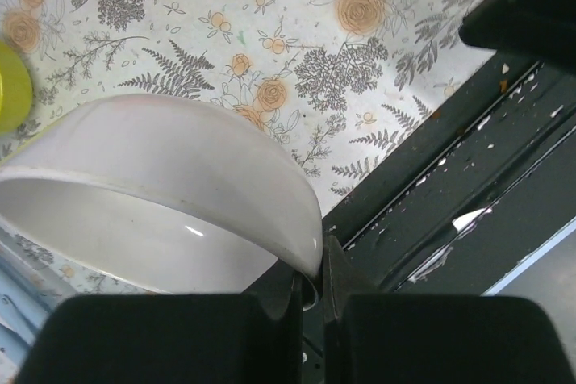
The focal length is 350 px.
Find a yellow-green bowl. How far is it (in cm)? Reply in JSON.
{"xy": [5, 87], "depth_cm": 29.3}
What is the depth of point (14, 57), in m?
0.314
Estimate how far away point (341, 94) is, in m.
0.310
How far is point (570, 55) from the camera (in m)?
0.135
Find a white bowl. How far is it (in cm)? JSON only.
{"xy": [150, 188], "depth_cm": 7.9}
